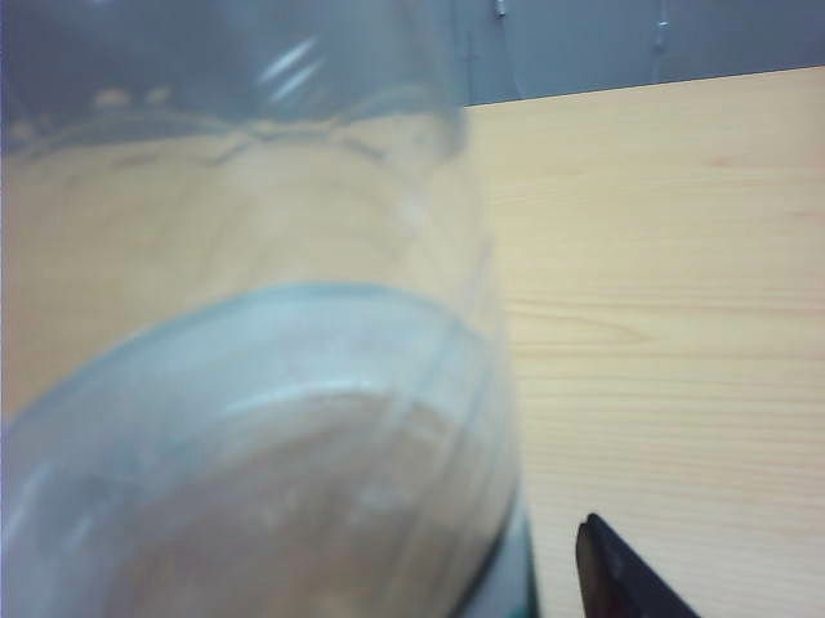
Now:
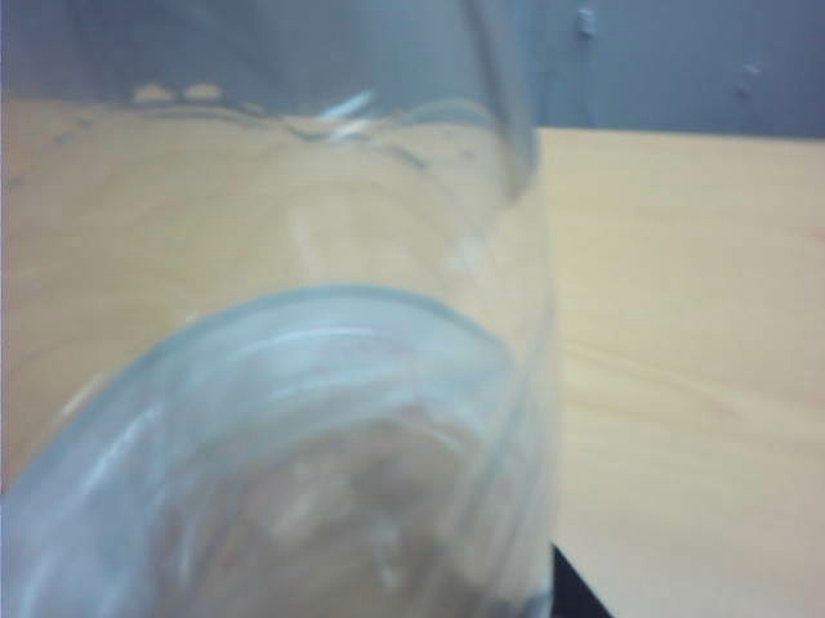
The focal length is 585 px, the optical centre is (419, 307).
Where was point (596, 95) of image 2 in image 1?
[519, 70]
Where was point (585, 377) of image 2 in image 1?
[511, 332]
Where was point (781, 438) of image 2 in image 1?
[697, 355]
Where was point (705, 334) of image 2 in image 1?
[621, 272]
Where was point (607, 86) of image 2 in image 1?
[529, 60]
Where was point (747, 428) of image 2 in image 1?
[664, 352]
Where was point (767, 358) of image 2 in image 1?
[680, 284]
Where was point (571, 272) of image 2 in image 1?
[492, 235]
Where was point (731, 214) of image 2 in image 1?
[640, 157]
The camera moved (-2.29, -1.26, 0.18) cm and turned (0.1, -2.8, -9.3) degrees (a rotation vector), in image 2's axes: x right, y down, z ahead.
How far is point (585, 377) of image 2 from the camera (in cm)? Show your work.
Same point in image 1: (511, 332)
Lens distortion: small
Corrected for the turn = (511, 332) rotated by (-0.1, 2.8, 9.3) degrees = (535, 350)
Parallax in x = 535 - 585 = -50 px
Pixels from centre = 535 - 419 = 116 px
Depth = (focal length · move right - pixels from centre · move ahead) / parallax = (585 · (-2.29) - 116 · 0.18) / (-50) = (-1339.65 - 20.88) / (-50) = -1360.53 / (-50) = 27.2 cm
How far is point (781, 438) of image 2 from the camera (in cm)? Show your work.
Same point in image 1: (697, 355)
Lens distortion: small
Corrected for the turn = (697, 355) rotated by (-0.1, 2.8, 9.3) degrees = (721, 405)
Parallax in x = 721 - 781 = -60 px
Pixels from centre = 721 - 419 = 302 px
Depth = (focal length · move right - pixels from centre · move ahead) / parallax = (585 · (-2.29) - 302 · 0.18) / (-60) = (-1339.65 - 54.36) / (-60) = -1394.01 / (-60) = 23.2 cm
